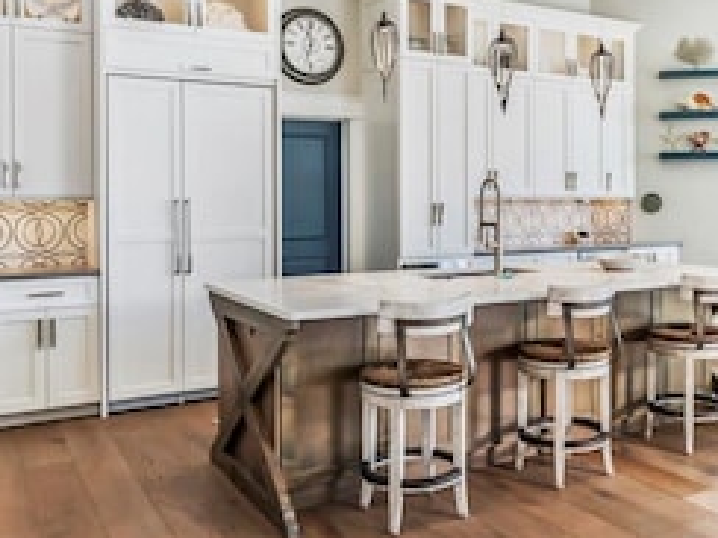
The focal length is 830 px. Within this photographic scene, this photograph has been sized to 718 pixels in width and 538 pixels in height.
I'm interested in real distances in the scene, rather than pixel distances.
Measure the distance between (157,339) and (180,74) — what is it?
1.59 meters

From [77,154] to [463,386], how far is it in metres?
2.97

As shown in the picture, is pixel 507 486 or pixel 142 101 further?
pixel 142 101

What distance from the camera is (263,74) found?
5.42 m

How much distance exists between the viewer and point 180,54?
5185mm

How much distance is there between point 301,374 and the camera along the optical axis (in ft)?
12.0

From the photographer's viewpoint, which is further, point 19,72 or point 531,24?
point 531,24

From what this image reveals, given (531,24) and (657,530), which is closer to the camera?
(657,530)

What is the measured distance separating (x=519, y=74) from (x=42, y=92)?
338 centimetres

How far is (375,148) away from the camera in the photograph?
6.20 meters

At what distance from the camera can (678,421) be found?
4.61 metres

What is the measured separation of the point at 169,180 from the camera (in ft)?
17.2

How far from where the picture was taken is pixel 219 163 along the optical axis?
535cm

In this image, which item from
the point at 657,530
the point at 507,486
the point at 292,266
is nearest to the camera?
the point at 657,530

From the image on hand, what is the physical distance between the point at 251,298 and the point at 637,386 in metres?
2.24

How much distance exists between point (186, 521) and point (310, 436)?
0.57 metres

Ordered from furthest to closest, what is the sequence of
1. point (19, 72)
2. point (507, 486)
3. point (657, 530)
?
point (19, 72), point (507, 486), point (657, 530)

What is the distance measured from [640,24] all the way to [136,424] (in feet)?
17.1

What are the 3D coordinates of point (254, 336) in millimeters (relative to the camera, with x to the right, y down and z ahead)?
(-417, 274, 3754)

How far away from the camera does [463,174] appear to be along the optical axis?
20.3 feet

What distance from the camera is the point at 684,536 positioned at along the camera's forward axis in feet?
10.2

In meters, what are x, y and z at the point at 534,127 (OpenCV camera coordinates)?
(1.44, -1.16, 6.54)

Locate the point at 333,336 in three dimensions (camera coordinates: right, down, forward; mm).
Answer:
(-79, 277, 3697)
